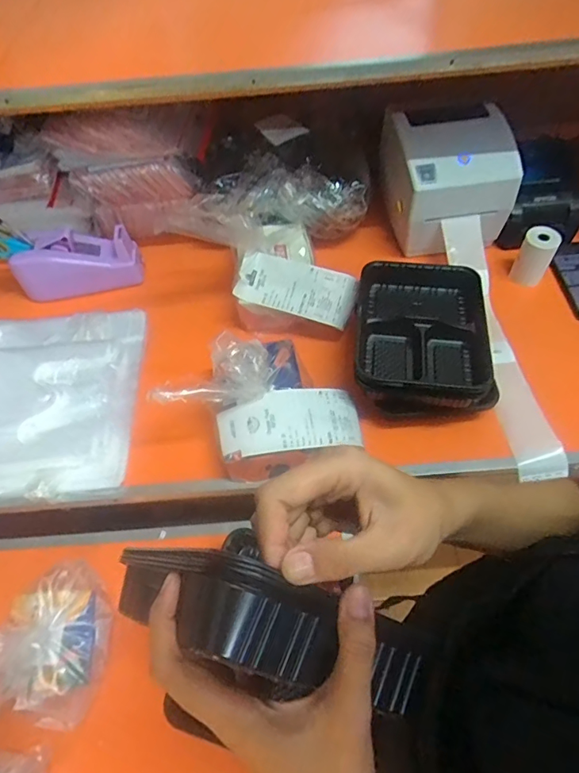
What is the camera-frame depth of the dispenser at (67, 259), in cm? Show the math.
Edge pixels: (11, 273), (138, 248)
Real size across the view: about 21.8 cm
Size in the image = sqrt((138 - 11)^2 + (273 - 248)^2) = 129 px
Focal length: about 480 px
Distance = focal length * real size / size in the image = 480 * 21.8 / 129 = 81.1 cm
